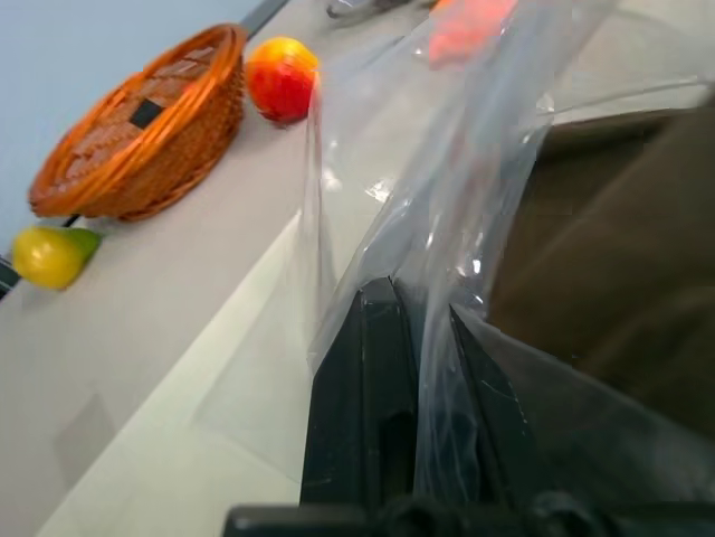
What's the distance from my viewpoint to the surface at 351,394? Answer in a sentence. From where the picture was taken, the surface at 351,394 is about 65 millimeters away.
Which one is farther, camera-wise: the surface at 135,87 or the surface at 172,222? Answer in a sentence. Of the surface at 135,87 and the surface at 172,222, the more distant from the viewpoint is the surface at 135,87.
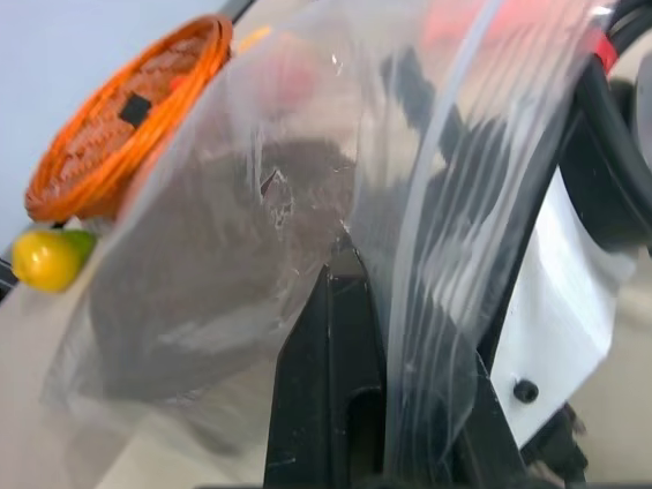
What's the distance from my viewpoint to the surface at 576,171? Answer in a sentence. From where the picture was taken, the surface at 576,171 is about 97 millimeters away.
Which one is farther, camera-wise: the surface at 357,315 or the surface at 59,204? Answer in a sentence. Of the surface at 357,315 and the surface at 59,204, the more distant from the viewpoint is the surface at 59,204.
